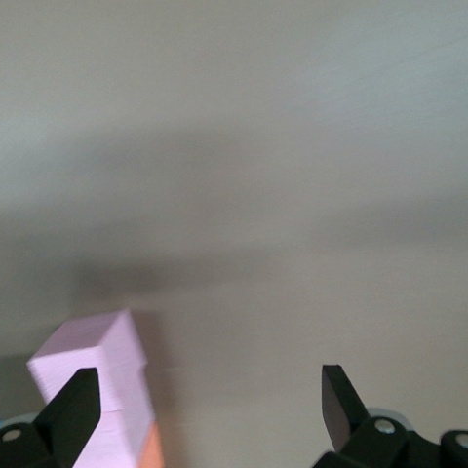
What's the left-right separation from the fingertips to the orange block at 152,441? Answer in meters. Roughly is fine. Left: 0.07 m.
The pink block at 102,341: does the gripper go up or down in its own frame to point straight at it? Down.
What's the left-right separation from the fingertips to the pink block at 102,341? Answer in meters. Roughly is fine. Left: 0.09 m.
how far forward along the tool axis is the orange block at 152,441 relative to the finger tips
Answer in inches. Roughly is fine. Around 8 in.
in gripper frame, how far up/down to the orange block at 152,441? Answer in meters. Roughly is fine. Down: 0.17 m.
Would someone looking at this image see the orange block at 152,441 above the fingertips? No.
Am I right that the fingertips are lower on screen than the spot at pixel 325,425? No.
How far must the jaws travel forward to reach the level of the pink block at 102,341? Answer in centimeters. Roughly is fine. Around 12 cm.
